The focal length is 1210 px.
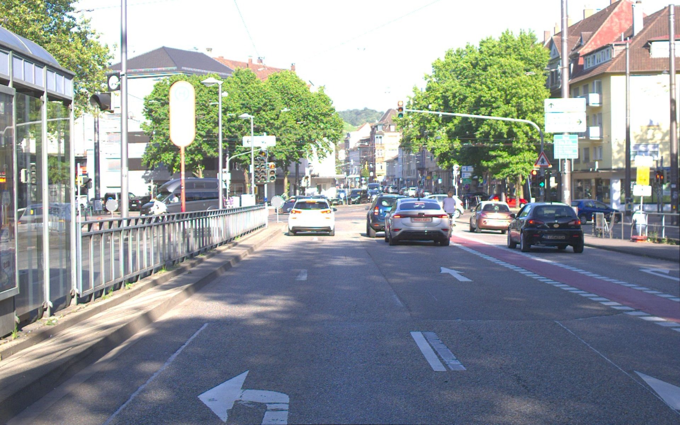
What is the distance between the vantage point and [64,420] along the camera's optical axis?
27.2 feet

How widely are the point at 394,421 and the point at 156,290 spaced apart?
1016cm

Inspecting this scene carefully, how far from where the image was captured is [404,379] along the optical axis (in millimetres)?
10214

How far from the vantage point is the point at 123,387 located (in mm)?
9786

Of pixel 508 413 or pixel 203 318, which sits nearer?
pixel 508 413

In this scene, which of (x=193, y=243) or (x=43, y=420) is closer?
(x=43, y=420)

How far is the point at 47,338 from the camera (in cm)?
1125

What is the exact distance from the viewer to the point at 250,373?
1058 cm

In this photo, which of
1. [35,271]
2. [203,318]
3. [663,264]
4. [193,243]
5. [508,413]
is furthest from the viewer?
[663,264]

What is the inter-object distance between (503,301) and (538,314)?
204cm

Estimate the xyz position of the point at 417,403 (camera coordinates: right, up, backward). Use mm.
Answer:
(596, -1451, -9081)

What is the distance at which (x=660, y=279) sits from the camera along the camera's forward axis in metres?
23.4

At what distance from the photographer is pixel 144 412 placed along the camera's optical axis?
340 inches

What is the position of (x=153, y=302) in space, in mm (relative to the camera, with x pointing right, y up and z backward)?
(-2437, -1244, -16032)

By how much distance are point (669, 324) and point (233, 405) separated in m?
7.73

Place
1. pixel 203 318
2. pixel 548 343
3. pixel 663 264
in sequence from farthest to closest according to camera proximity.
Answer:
pixel 663 264 > pixel 203 318 > pixel 548 343

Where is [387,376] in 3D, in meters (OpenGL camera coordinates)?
(0.42, -1.42, -10.34)

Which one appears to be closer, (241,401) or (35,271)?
(241,401)

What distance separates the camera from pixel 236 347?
40.4 feet

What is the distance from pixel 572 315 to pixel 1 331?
8.20 m

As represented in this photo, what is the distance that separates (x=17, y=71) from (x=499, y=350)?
5.39 metres

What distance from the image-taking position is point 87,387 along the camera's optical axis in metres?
9.70

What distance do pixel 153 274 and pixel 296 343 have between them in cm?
751
